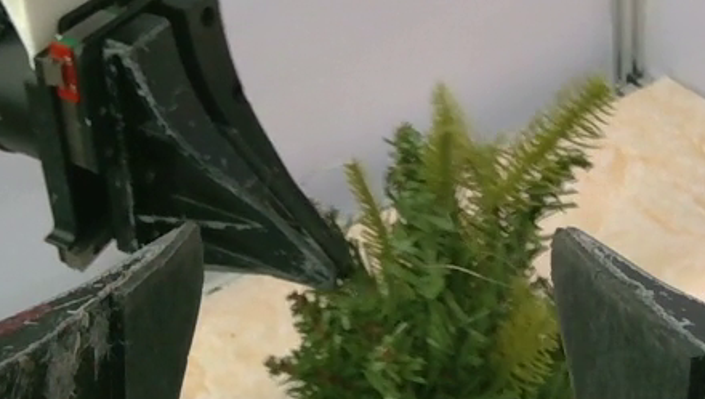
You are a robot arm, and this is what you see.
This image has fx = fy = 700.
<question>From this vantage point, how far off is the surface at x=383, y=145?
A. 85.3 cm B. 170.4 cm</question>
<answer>A</answer>
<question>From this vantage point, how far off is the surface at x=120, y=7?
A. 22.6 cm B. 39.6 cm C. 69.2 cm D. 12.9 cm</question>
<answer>A</answer>
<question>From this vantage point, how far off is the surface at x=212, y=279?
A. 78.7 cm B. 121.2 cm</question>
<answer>A</answer>
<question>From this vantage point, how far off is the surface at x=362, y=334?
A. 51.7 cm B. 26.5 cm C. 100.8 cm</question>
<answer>B</answer>
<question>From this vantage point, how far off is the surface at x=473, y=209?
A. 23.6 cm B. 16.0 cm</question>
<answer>A</answer>
